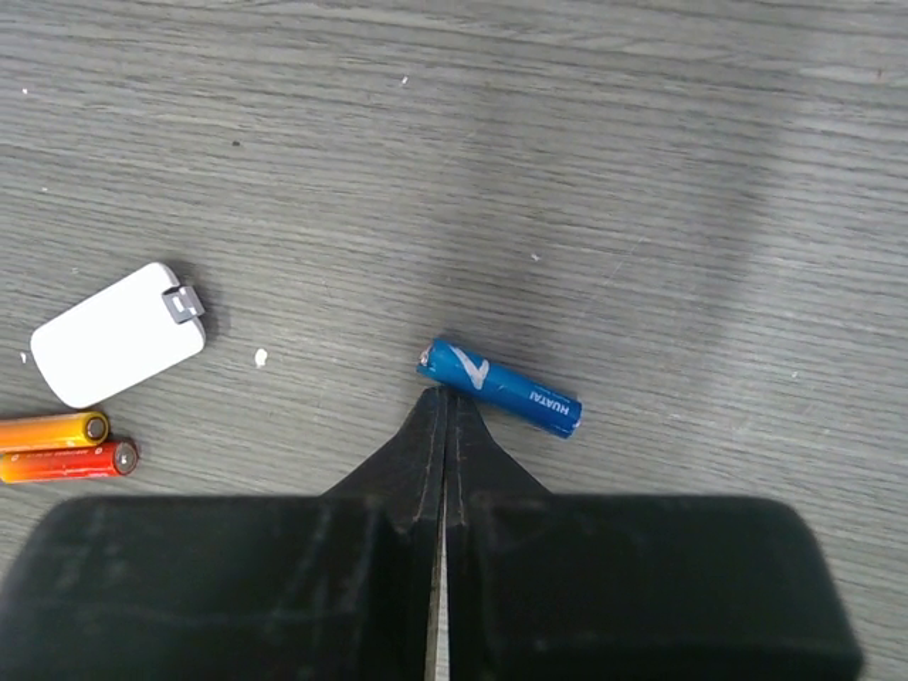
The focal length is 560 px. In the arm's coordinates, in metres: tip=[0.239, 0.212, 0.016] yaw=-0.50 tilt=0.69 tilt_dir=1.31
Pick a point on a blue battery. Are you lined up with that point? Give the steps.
Blue battery: pixel (446, 362)
Where the gripper would land if lowered vertically: (447, 403)
Offset right in the image ≈ 0.001 m
Offset up in the image ≈ 0.014 m
Image right, in the arm's axes = (cos(yaw), sin(yaw)) = (cos(-0.50), sin(-0.50)) = (0.878, -0.479)
Image up, in the arm's axes = (-sin(yaw), cos(yaw)) = (0.479, 0.878)
Move = offset right × image right + offset up × image up = 0.001 × (0.878, -0.479) + 0.014 × (0.479, 0.878) = (0.008, 0.012) m
Target = tip + move = (0.239, 0.212) + (0.008, 0.012) = (0.247, 0.224) m
Length of the move = √(0.008² + 0.012²) = 0.014 m
Lined up (within 0.02 m)? 0.014 < 0.02, so yes
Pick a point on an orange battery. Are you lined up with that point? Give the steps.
Orange battery: pixel (87, 429)
Where the gripper would land if lowered vertically: (447, 403)
Offset right in the image ≈ -0.107 m
Offset up in the image ≈ -0.012 m
Image right, in the arm's axes = (cos(yaw), sin(yaw)) = (cos(-0.50), sin(-0.50)) = (0.878, -0.479)
Image up, in the arm's axes = (-sin(yaw), cos(yaw)) = (0.479, 0.878)
Move = offset right × image right + offset up × image up = -0.107 × (0.878, -0.479) + (-0.012) × (0.479, 0.878) = (-0.100, 0.041) m
Target = tip + move = (0.239, 0.212) + (-0.100, 0.041) = (0.139, 0.253) m
Length of the move = √((-0.100)² + 0.041²) = 0.108 m
Lined up (within 0.02 m)? 0.108 ≥ 0.02, so no
